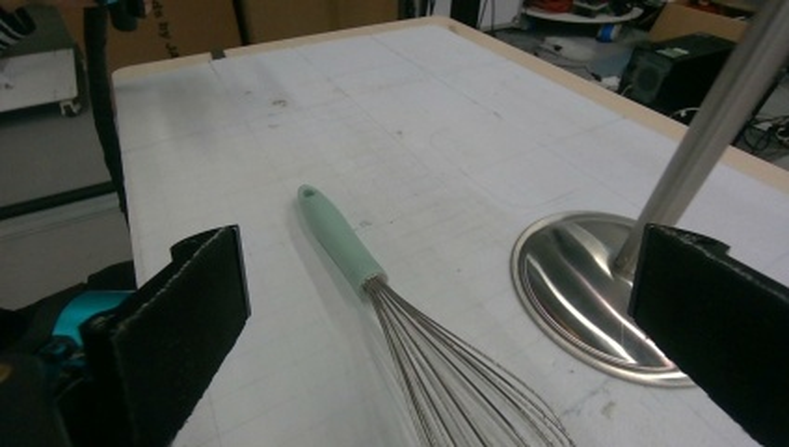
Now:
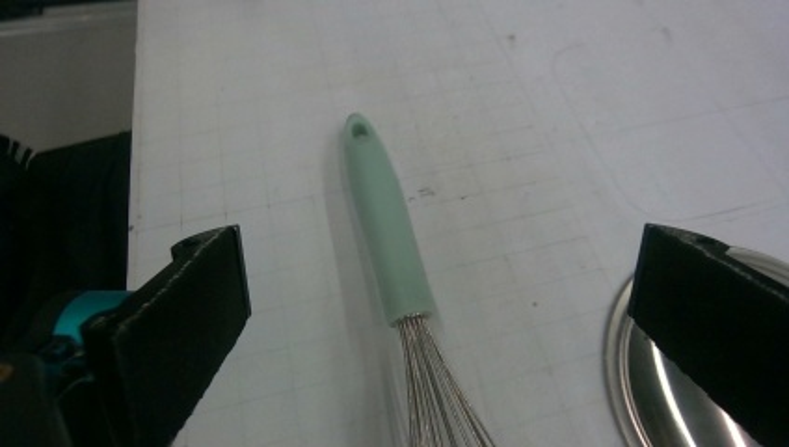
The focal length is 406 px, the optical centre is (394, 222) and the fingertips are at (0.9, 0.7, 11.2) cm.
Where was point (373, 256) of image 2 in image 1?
[336, 256]
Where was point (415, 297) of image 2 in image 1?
[370, 267]
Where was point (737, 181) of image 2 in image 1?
[565, 179]
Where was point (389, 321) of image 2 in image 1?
[357, 289]
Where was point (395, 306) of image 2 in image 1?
[358, 277]
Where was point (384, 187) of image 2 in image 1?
[334, 216]
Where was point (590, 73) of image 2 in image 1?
[456, 142]
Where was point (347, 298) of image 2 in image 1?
[322, 296]
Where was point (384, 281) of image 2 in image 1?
[347, 267]
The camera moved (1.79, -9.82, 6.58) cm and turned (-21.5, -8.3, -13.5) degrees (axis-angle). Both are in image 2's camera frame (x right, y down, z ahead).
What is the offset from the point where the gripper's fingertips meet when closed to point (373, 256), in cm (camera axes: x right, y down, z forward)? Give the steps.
In image 1: (336, 256)
Lens distortion: small
Without the rotation = (336, 256) rotated by (21.5, 8.3, 13.5) degrees = (406, 94)
Parallax in y = 94 - 256 = -162 px
Pixels from centre = 94 - 222 = -128 px
Depth = (focal length · move down - pixels from centre · move ahead) / parallax = (406 · (-9.82) - (-128) · 6.58) / (-162) = (-3986.92 - (-842.24)) / (-162) = -3144.68 / (-162) = 19.4 cm
Right of the camera = (x - centre x) · depth / focal length = (373 - 394) · 19.4 / 406 = -1.0 cm
Down from the camera = (y - centre y) · depth / focal length = (256 - 222) · 19.4 / 406 = 1.6 cm
From the fingertips = (right, down, depth) - fingertips = (-1.0, 1.6, 19.4) - (0.9, 0.7, 11.2) = (-1.9, 0.9, 8.2) cm
Is that point where the fingertips would close? no
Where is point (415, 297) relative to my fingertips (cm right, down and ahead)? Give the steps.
In image 1: (370, 267)
Lens distortion: small
Without the rotation = (370, 267) rotated by (21.5, 8.3, 13.5) degrees = (438, 113)
Parallax in y = 113 - 297 = -184 px
Pixels from centre = 113 - 222 = -109 px
Depth = (focal length · move down - pixels from centre · move ahead) / parallax = (406 · (-9.82) - (-109) · 6.58) / (-184) = (-3986.92 - (-717.22)) / (-184) = -3269.7 / (-184) = 17.8 cm
Right of the camera = (x - centre x) · depth / focal length = (415 - 394) · 17.8 / 406 = 0.9 cm
Down from the camera = (y - centre y) · depth / focal length = (297 - 222) · 17.8 / 406 = 3.3 cm
From the fingertips = (right, down, depth) - fingertips = (0.9, 3.3, 17.8) - (0.9, 0.7, 11.2) = (0.0, 2.6, 6.6) cm
Is that point where the fingertips would close? no
